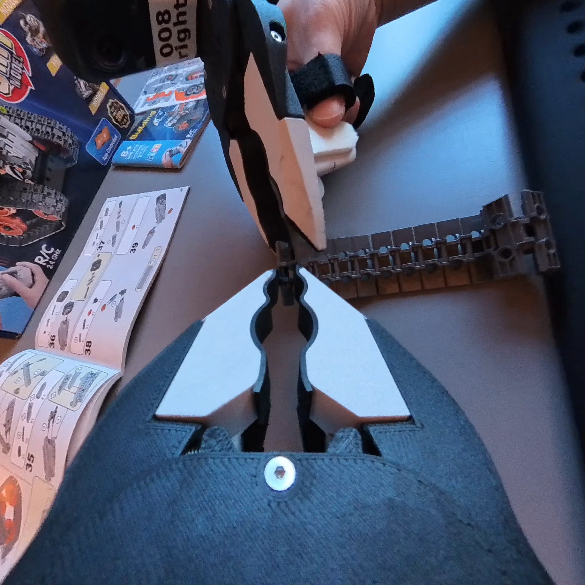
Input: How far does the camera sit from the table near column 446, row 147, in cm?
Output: 18.1 centimetres
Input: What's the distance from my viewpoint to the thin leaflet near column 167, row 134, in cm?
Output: 30.5 centimetres
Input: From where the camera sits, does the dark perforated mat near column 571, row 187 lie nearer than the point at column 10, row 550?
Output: yes
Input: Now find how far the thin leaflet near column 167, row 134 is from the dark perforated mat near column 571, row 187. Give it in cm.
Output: 36.3 centimetres
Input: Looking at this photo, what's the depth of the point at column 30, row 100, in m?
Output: 0.253 metres
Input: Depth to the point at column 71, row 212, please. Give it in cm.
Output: 29.4 centimetres
